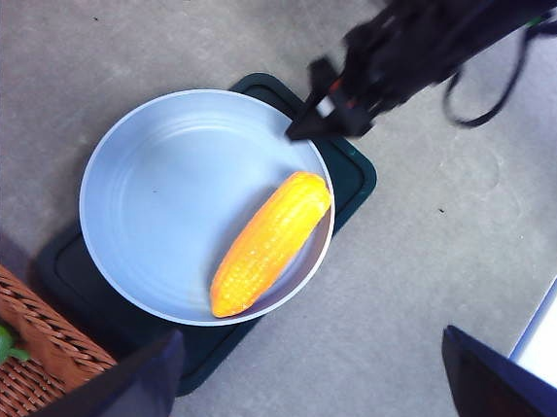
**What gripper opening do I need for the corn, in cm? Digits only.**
4.5

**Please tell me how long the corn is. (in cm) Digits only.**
14.1

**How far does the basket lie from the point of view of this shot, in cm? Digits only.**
29.3

